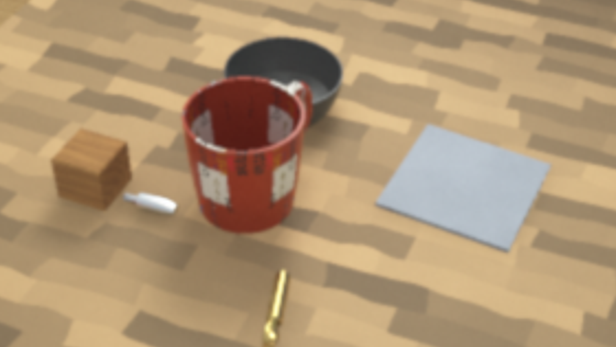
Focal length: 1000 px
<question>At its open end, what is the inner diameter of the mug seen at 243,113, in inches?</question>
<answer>2.8 inches</answer>
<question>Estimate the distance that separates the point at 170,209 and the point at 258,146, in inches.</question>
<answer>2.9 inches</answer>
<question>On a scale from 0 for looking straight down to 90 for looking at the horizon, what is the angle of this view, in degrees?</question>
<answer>48°</answer>
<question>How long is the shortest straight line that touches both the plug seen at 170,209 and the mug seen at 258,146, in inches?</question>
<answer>0.5 inches</answer>
